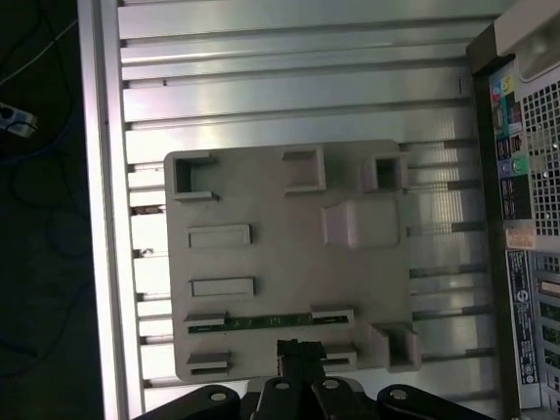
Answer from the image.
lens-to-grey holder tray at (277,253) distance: 13.8 in
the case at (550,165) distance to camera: 11.4 in
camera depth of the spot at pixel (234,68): 14.3 in
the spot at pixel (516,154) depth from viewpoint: 12.7 in
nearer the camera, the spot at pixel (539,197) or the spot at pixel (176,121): The spot at pixel (539,197)
